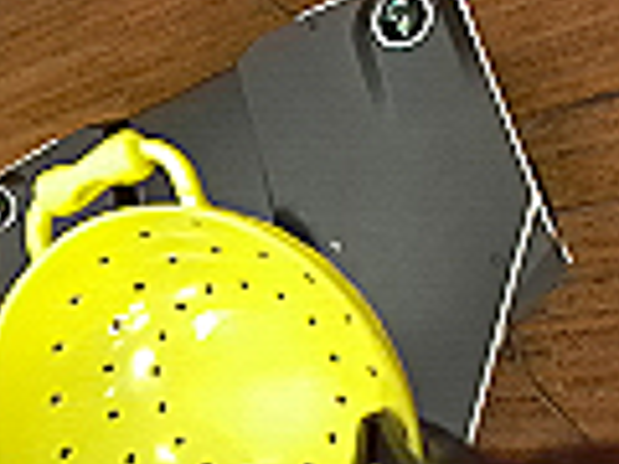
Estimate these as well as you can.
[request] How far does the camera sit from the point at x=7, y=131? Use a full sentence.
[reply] In this image, the depth of the point at x=7, y=131 is roughly 0.898 meters.
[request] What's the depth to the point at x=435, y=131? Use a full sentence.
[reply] Along the camera's viewing axis, the point at x=435, y=131 is 0.406 meters out.
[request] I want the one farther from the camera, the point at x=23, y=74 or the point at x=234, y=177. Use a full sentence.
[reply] Between the point at x=23, y=74 and the point at x=234, y=177, the more distant from the lens is the point at x=23, y=74.
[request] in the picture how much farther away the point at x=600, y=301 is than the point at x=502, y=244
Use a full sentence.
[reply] Relative to the camera, the point at x=600, y=301 is deeper than the point at x=502, y=244 by 0.176 meters.
